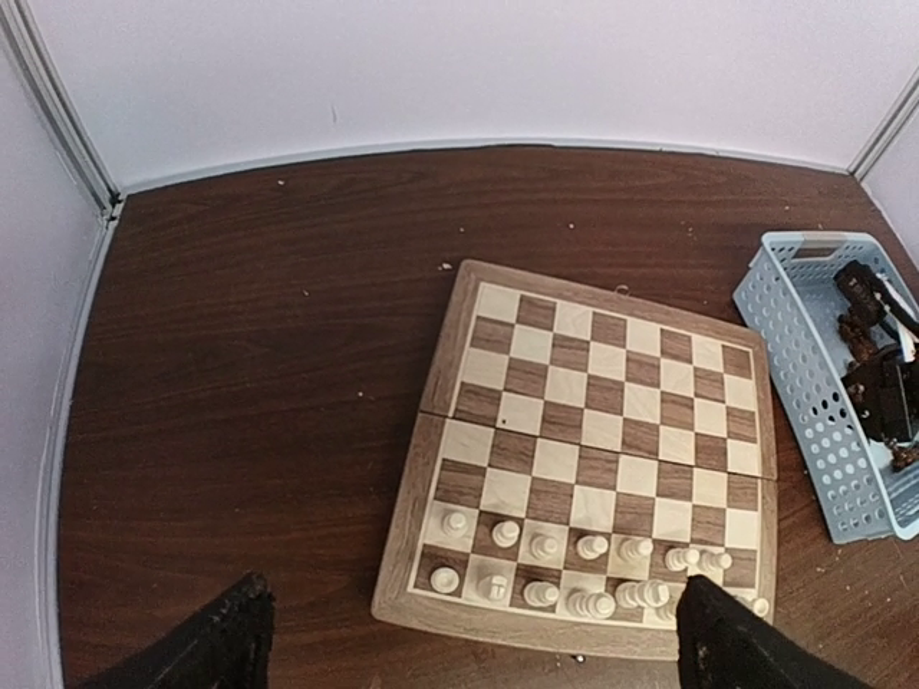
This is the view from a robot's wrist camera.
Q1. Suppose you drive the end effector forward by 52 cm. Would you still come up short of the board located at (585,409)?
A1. no

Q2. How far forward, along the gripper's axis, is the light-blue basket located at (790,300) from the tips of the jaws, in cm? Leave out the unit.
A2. 28.5

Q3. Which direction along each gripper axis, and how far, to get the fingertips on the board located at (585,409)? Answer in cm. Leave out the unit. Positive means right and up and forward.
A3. (+7.9, -9.0, +23.8)

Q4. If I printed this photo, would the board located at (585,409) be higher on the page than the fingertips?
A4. yes

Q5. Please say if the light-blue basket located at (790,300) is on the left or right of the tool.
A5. right

